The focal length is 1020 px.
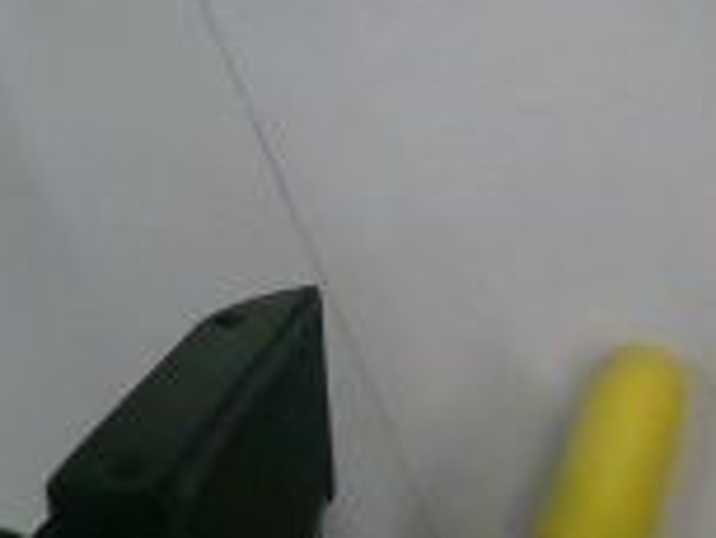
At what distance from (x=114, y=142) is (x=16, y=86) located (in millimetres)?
17

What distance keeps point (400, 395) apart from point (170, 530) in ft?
0.186

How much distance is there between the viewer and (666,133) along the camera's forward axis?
12.5 cm

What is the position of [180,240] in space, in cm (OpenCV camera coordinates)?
(-2.1, -0.3, 13.6)

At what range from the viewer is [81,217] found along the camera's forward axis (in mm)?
140

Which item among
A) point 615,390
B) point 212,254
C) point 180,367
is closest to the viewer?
point 180,367

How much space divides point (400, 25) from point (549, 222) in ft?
0.115

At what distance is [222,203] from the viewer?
13.6 cm

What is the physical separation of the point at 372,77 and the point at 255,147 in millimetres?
18

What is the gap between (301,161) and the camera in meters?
0.136

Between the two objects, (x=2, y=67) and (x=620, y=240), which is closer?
(x=620, y=240)

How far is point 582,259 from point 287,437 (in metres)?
0.050

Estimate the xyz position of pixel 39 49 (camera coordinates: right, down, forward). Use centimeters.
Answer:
(-4.2, -3.0, 15.1)

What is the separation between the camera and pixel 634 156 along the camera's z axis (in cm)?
12.5

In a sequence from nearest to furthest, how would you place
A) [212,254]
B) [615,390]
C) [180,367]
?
[180,367]
[615,390]
[212,254]

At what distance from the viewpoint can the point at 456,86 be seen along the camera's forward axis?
0.134m

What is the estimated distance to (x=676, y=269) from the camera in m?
0.119

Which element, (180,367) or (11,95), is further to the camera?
(11,95)

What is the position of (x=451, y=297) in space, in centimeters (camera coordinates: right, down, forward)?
(1.2, 0.3, 12.4)

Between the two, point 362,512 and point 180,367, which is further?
point 362,512

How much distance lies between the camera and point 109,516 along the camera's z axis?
0.225 feet

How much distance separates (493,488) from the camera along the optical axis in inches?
4.55

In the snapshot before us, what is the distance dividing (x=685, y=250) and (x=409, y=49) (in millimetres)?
46
